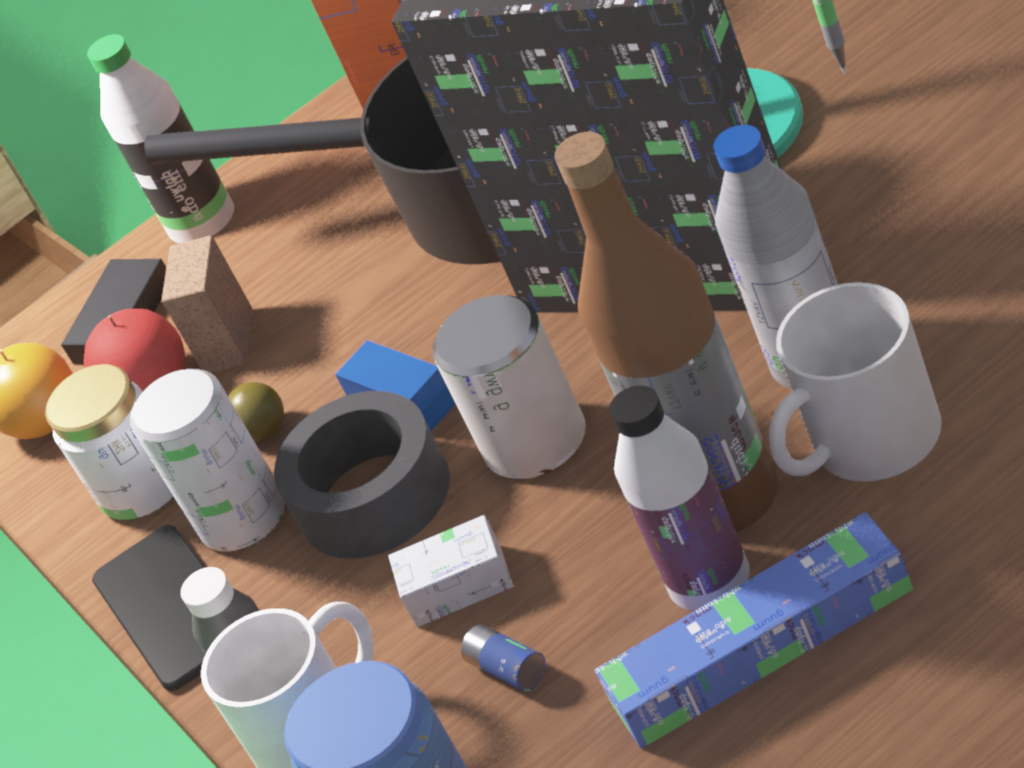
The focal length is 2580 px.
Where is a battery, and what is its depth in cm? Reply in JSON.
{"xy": [503, 657], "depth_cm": 160.5}
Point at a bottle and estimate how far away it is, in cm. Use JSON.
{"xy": [767, 237], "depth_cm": 162.4}
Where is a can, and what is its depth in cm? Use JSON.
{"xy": [509, 386], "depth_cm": 168.0}
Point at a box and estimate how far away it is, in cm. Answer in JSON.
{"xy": [572, 84], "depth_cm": 167.7}
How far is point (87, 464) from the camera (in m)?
1.804
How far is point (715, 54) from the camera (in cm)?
164.4
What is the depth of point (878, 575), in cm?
154.8
